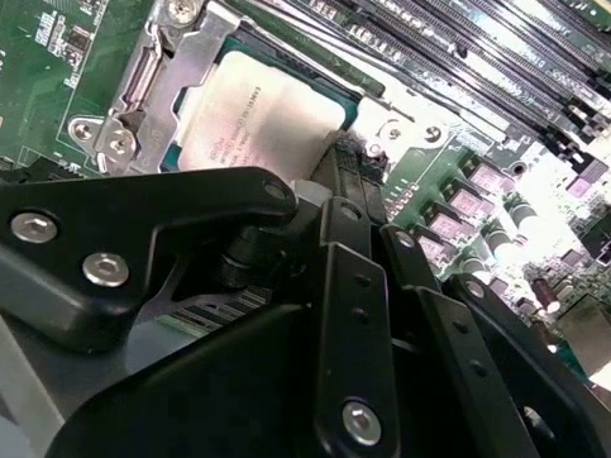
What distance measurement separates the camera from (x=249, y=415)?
2.60 inches

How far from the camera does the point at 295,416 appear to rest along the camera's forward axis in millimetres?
67

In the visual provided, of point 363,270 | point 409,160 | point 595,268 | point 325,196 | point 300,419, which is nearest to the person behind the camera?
point 300,419

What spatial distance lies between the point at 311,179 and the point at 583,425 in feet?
0.318

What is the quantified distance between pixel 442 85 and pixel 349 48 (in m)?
0.029

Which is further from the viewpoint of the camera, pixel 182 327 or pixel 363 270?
pixel 182 327

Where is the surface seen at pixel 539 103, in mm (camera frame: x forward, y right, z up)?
(147, 70, 38)

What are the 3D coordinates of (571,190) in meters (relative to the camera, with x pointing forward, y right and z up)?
(0.164, 0.088, 0.013)

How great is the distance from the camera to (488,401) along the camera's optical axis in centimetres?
7.7

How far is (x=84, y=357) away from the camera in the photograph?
7.1 centimetres

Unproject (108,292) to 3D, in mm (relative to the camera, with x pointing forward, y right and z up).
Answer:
(69, -27, -9)

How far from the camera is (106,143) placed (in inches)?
6.04

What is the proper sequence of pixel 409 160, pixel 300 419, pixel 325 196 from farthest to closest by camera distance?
pixel 409 160 → pixel 325 196 → pixel 300 419

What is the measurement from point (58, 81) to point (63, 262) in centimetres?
10.1

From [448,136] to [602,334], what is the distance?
3.61 inches

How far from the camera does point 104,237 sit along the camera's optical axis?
3.04 inches

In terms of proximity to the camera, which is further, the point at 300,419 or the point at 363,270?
the point at 363,270

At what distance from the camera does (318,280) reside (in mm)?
91

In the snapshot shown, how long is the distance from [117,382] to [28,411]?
0.048 feet

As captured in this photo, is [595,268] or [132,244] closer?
[132,244]

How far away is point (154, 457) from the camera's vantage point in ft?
0.184

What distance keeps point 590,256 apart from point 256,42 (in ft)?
0.453

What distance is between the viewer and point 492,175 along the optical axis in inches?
6.11
